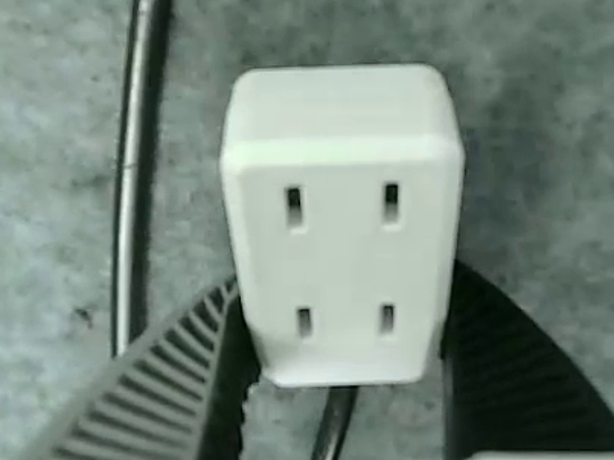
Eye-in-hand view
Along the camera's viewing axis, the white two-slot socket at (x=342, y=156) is 3.2 inches out.
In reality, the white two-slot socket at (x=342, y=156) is 1.2 inches wide.
